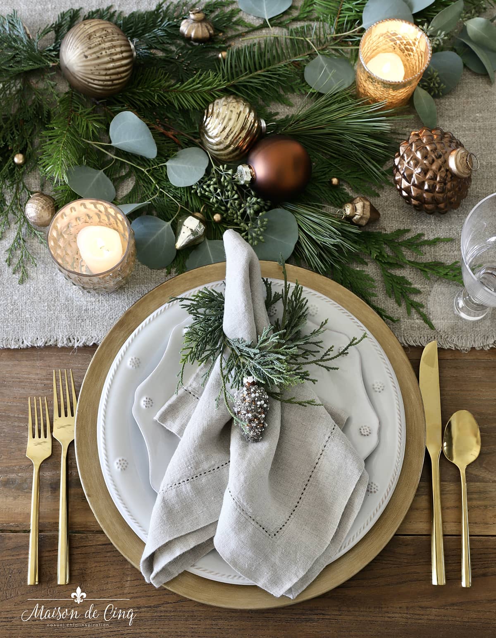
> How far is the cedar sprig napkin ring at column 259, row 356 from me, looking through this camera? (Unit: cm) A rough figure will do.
58 cm
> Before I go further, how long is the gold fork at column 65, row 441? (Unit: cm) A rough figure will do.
21 cm
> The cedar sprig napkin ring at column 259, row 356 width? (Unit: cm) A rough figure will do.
16 cm
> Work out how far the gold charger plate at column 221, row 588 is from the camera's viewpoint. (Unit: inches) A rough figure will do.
24 in
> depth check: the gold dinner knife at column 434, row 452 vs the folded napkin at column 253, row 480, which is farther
the gold dinner knife
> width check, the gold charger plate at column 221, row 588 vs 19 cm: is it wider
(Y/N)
Y
